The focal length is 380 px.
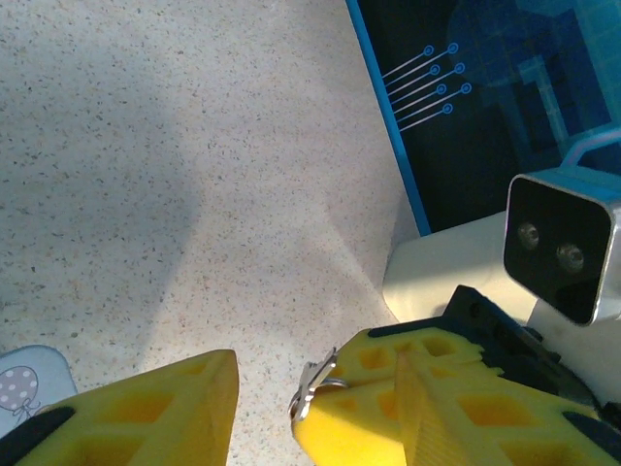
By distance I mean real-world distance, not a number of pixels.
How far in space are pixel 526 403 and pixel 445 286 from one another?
419 mm

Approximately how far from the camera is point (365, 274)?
0.499 metres

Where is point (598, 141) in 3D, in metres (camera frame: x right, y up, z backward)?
(0.415, 0.132, -0.539)

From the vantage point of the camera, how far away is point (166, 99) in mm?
338

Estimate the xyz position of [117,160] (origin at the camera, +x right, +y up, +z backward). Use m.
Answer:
(-0.149, 0.056, -0.291)

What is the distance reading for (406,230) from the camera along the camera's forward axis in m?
0.619

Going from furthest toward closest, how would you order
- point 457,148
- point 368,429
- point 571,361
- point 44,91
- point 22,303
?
point 457,148 → point 44,91 → point 22,303 → point 571,361 → point 368,429

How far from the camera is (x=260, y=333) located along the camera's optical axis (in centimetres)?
35.0

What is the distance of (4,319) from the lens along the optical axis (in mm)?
217

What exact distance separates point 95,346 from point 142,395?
0.214 m

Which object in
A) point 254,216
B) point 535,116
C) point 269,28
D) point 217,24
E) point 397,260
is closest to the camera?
point 254,216

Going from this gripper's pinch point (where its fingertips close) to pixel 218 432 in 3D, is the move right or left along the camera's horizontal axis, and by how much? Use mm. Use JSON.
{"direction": "left", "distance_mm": 20}

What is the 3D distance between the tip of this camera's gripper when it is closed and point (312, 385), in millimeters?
26

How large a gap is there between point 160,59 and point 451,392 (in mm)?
372

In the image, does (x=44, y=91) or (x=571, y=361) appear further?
(x=44, y=91)

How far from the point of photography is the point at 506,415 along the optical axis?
2.70 inches

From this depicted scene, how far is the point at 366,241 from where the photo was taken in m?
0.522

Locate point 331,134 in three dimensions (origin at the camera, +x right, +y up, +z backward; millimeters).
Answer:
(29, 136, -525)

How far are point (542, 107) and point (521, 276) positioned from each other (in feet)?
1.838

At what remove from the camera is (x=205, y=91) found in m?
0.374

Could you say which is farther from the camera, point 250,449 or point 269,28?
point 269,28

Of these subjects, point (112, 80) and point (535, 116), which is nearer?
point (112, 80)

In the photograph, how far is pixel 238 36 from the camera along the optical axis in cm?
43.3

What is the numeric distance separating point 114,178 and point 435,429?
289mm

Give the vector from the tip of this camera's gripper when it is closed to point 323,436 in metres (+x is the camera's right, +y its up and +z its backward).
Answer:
(0.003, -0.025, -0.017)

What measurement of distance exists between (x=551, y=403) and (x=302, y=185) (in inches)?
15.64

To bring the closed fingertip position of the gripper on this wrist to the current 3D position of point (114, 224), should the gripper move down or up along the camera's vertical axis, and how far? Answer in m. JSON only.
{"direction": "up", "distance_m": 0.040}
